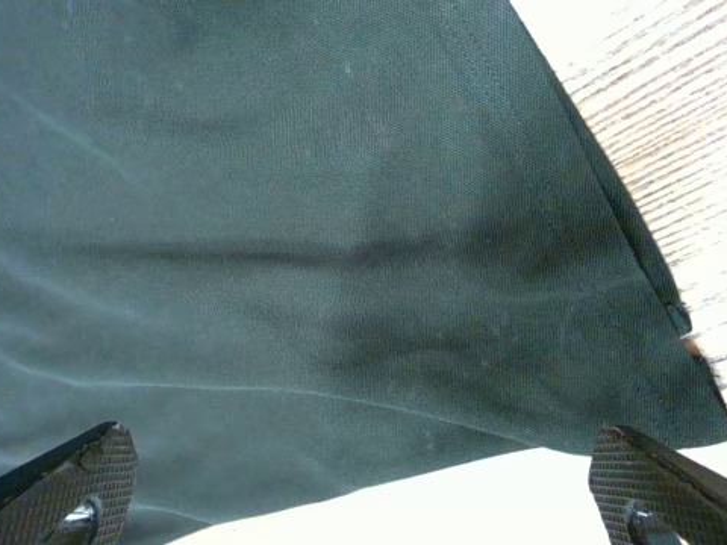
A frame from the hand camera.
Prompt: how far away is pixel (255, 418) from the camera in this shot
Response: Depth: 244 millimeters.

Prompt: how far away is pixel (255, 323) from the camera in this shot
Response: Depth: 222 millimeters.

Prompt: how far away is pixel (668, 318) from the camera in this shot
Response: Depth: 169 millimeters.

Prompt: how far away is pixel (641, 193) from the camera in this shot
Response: Depth: 157 millimeters.

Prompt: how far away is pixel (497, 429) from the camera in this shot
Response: Depth: 205 millimeters.

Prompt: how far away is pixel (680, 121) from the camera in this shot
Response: Depth: 147 millimeters.

